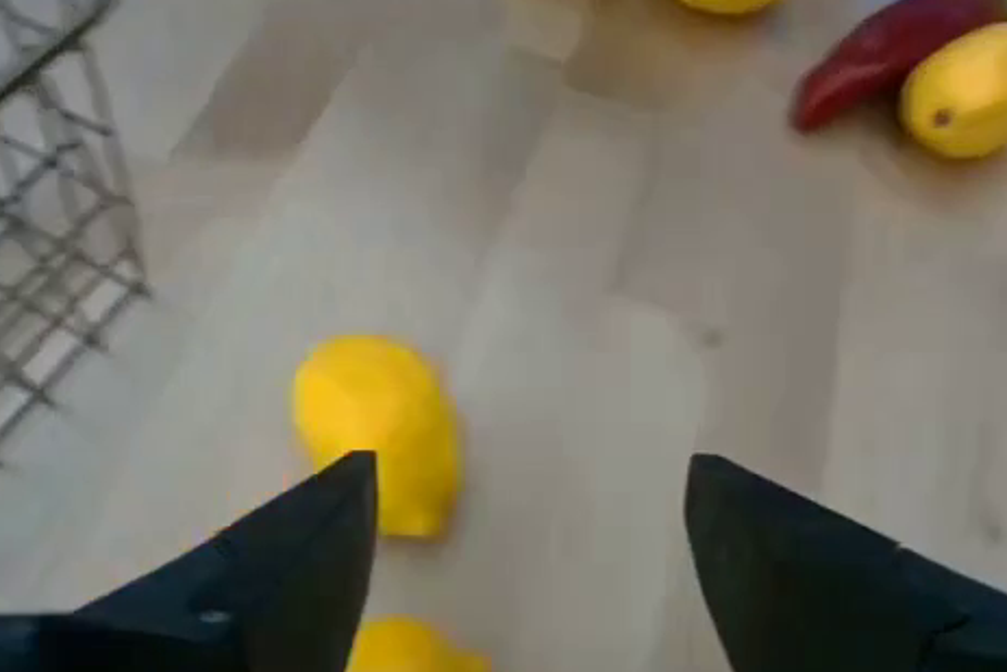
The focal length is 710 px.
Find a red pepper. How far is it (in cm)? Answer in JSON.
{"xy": [903, 33], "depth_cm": 30.9}
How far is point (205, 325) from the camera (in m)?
0.26
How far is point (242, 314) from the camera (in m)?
0.26
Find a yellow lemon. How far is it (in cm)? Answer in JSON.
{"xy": [373, 405], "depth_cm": 21.6}
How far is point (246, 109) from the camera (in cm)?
30.3
